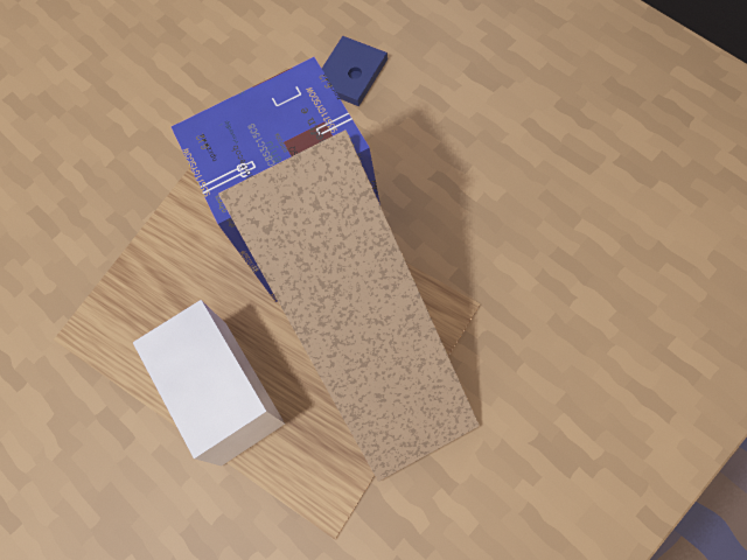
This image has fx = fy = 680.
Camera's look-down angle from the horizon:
69 degrees
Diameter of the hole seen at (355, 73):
1.4cm
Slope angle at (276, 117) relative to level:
0 degrees
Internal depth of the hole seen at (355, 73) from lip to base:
0.6cm
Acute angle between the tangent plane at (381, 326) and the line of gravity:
46 degrees
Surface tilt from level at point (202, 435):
0 degrees
